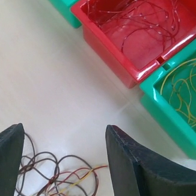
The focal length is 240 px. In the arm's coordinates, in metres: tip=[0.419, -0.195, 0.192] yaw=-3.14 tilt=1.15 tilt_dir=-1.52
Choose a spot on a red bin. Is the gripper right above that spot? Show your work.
Red bin: pixel (104, 43)
Spot straight below the gripper: (83, 147)
Error right in the picture ≈ 0.031 m
Error up in the picture ≈ 0.108 m
Picture right, in the arm's axes = (cos(yaw), sin(yaw)) = (cos(-3.14), sin(-3.14)) = (-1.000, -0.002)
Picture up, in the arm's axes = (-sin(yaw), cos(yaw)) = (0.002, -1.000)
Move = error right × picture right + error up × picture up = 0.031 × (-1.000, -0.002) + 0.108 × (0.002, -1.000) = (-0.031, -0.108) m
Target = tip + move = (0.419, -0.195) + (-0.031, -0.108) = (0.388, -0.303) m
Length of the move = √((-0.031)² + (-0.108)²) = 0.112 m
Lined up (within 0.02 m)? 0.112 ≥ 0.02, so no
